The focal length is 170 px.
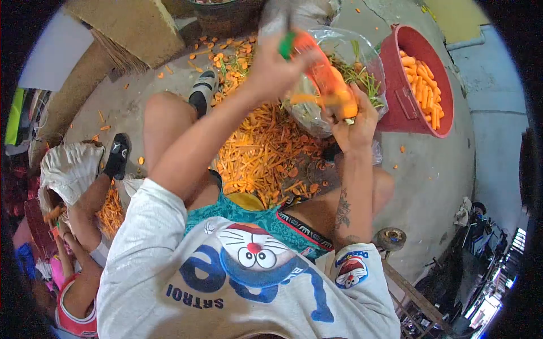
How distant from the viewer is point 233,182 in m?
0.832

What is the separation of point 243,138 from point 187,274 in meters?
0.663

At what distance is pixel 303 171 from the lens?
0.879 meters

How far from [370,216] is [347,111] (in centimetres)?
22.1

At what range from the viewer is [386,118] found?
0.841m

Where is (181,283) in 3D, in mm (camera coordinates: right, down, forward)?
(-99, 127, 150)

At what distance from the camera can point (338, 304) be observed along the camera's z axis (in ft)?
0.610

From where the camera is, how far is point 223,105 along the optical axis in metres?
0.235

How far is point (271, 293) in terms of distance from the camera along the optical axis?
207mm

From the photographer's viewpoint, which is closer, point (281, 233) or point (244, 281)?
point (244, 281)

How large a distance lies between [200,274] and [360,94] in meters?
0.351

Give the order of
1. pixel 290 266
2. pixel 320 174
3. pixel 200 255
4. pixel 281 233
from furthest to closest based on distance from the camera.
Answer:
pixel 320 174, pixel 281 233, pixel 290 266, pixel 200 255

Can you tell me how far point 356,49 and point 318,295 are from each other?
2.267 feet

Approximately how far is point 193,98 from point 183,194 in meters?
0.567

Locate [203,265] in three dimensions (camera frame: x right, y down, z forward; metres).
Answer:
(-0.088, 0.124, 0.195)

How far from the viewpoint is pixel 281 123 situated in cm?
79.2

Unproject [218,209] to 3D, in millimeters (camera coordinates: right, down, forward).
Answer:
(-126, 93, 417)

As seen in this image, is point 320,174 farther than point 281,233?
Yes

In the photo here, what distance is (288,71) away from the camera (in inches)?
7.89

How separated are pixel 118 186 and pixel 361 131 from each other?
1164mm

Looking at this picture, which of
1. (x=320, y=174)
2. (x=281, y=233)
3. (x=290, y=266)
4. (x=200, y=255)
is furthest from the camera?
(x=320, y=174)

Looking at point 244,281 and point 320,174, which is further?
point 320,174

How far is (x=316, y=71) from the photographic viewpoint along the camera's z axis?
8.58 inches
